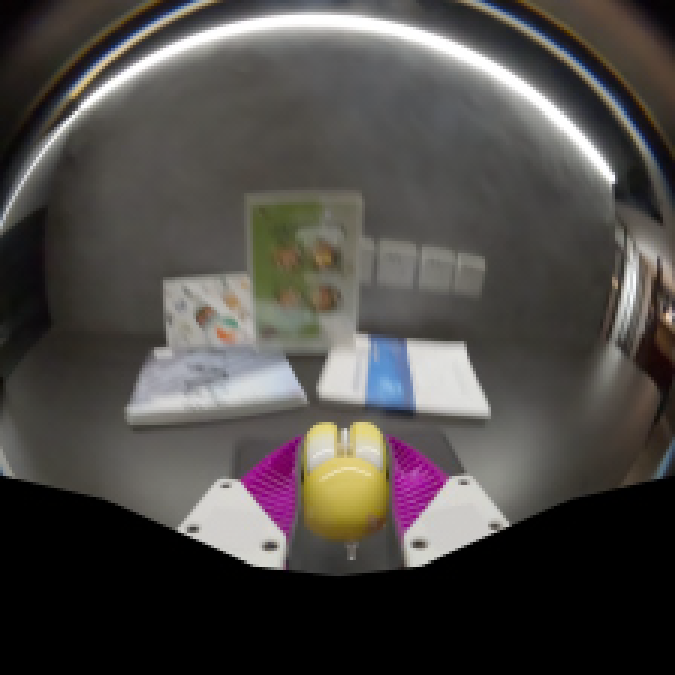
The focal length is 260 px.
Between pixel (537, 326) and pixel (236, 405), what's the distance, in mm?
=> 904 mm.
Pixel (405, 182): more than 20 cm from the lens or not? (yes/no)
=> Yes.
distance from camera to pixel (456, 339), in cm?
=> 68.3 cm.
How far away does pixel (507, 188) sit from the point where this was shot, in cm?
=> 51.3 cm.
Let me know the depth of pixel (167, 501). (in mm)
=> 210 mm.
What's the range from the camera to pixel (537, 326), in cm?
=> 70.1 cm.
